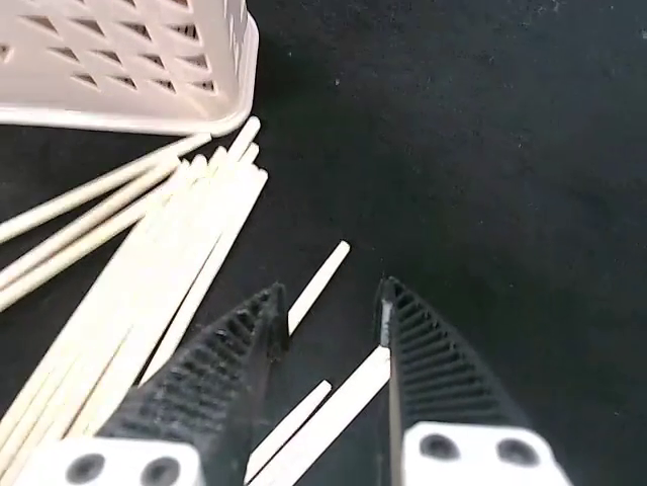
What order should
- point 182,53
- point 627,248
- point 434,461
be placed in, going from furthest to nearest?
point 627,248
point 182,53
point 434,461

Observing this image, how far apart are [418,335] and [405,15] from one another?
190mm

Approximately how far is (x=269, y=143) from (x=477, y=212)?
101mm

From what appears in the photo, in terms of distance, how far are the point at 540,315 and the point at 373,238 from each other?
0.078 m

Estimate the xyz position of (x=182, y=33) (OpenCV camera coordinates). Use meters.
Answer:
(-0.048, -0.071, 0.163)

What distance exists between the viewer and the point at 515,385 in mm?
188

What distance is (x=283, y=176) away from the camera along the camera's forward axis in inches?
8.28

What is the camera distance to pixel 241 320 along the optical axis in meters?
0.118

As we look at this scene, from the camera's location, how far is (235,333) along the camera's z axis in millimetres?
112

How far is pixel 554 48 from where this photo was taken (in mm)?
237

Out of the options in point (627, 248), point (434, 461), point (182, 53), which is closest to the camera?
point (434, 461)

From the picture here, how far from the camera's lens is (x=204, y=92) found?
19.5 centimetres

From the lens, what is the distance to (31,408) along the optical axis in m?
0.177

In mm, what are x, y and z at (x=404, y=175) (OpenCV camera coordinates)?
(40, -28, 213)

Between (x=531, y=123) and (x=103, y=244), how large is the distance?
0.205 meters

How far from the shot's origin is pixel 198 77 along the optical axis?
0.184 metres

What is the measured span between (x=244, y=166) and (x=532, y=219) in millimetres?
133

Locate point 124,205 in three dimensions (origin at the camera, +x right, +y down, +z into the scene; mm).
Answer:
(-85, -14, 204)

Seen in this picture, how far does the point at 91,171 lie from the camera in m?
0.206

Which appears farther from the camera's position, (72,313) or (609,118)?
(609,118)

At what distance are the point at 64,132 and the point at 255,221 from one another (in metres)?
0.098

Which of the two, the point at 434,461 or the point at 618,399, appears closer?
the point at 434,461
